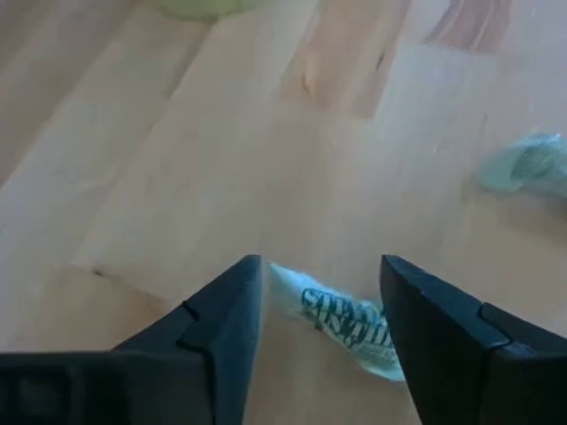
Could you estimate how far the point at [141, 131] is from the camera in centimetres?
That's 16.2 centimetres.
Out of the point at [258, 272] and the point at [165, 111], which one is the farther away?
The point at [165, 111], it's more distant.
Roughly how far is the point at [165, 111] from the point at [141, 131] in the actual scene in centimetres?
1.4 centimetres or so.
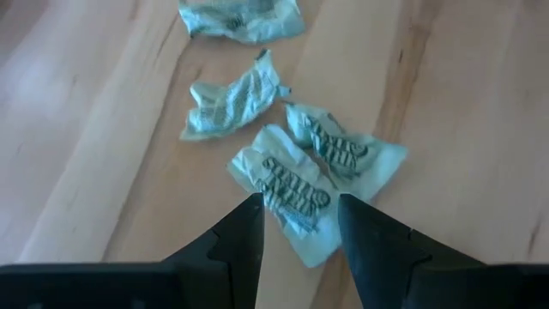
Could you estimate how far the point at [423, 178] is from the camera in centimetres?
That's 12.0 centimetres.
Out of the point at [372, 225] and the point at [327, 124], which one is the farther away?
The point at [327, 124], it's more distant.
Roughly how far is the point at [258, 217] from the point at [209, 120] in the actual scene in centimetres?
5.5 centimetres or so.
